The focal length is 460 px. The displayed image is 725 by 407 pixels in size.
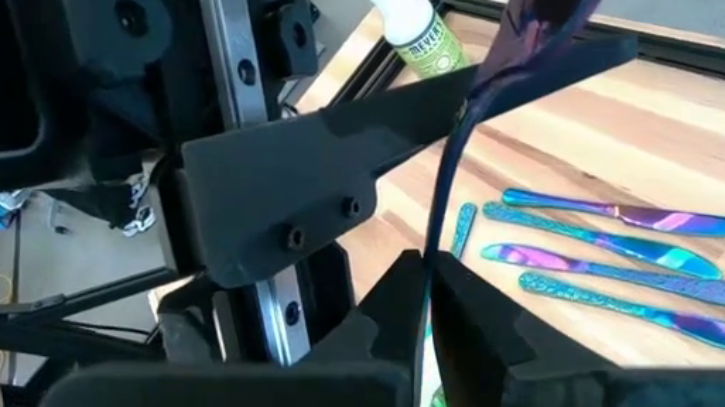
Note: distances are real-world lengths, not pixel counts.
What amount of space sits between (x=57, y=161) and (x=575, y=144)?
488mm

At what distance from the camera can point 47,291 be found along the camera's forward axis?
3.093 metres

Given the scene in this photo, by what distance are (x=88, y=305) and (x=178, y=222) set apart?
0.644 m

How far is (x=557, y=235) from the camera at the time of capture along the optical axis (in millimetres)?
455

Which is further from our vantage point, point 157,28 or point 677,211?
point 677,211

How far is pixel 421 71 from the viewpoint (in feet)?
1.944

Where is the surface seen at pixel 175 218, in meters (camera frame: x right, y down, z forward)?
(-0.040, 0.003, 0.101)

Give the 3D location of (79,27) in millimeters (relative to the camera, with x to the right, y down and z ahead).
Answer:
(-51, -32, 85)

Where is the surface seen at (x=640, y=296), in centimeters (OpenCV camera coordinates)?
(24.2, 8.0, 38.7)

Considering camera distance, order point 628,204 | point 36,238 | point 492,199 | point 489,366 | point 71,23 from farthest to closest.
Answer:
point 36,238
point 492,199
point 628,204
point 71,23
point 489,366

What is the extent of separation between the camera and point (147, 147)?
104 millimetres

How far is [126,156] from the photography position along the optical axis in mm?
101

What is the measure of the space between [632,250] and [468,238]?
0.552ft

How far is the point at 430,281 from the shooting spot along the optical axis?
0.298 feet

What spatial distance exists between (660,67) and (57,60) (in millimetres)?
536

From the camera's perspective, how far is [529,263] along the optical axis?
18.12 inches

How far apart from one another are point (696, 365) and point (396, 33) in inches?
17.57

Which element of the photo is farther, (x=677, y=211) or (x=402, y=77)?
(x=402, y=77)

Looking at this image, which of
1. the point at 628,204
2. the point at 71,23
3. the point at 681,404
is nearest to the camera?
the point at 681,404

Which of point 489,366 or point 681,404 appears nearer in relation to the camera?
point 681,404

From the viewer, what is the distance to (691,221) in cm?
38.5

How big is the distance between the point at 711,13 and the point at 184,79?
156.8 centimetres

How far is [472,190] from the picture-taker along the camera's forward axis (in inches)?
21.30
